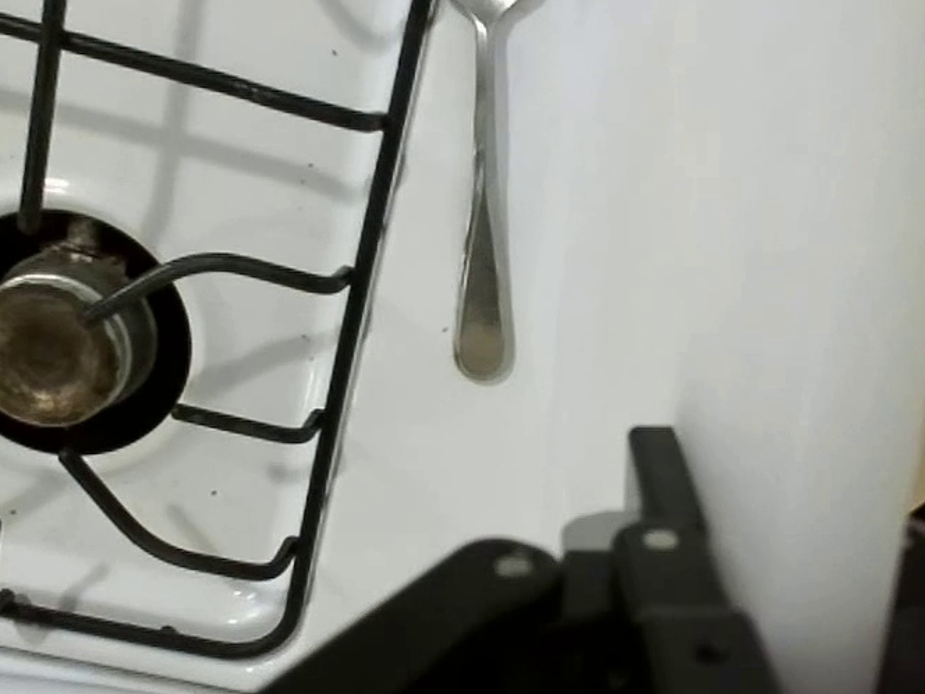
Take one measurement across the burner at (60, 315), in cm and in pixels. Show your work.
True span ≈ 9.7 cm
Edge pixels: (60, 213), (60, 449)
Apparent span = 449 - 213 = 236 px
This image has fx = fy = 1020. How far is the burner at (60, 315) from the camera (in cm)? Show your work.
Depth = focal length * true span / apparent span = 1020 * 9.7 / 236 = 41.9 cm
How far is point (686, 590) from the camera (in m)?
0.11
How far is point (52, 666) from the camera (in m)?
0.43
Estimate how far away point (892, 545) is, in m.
0.11
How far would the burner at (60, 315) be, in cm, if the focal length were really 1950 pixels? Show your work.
Depth = focal length * true span / apparent span = 1950 * 9.7 / 236 = 80.1 cm
